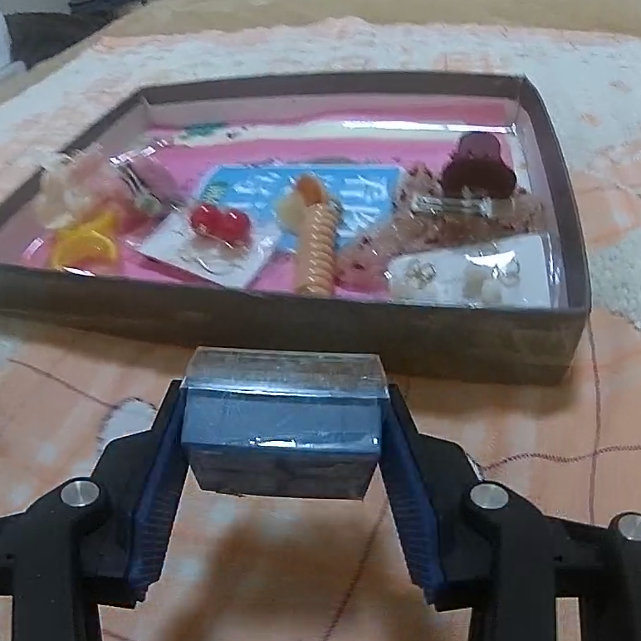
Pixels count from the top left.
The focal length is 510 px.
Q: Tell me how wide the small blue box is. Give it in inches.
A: 1.6 in wide.
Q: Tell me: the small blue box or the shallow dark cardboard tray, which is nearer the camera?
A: The small blue box, by the look of it.
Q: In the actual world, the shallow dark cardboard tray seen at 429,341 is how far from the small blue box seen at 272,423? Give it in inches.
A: About 3.4 in, straight-line.
